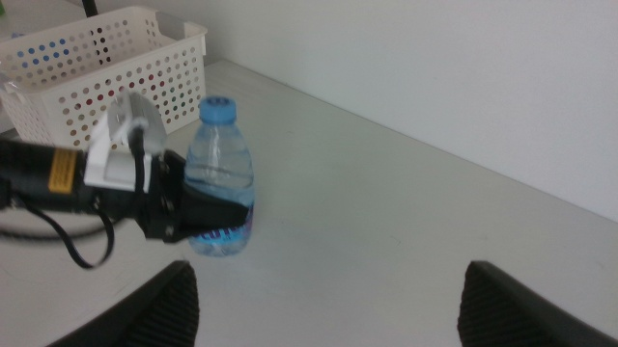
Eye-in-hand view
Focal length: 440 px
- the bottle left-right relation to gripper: left
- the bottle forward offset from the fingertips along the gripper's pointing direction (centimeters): 29
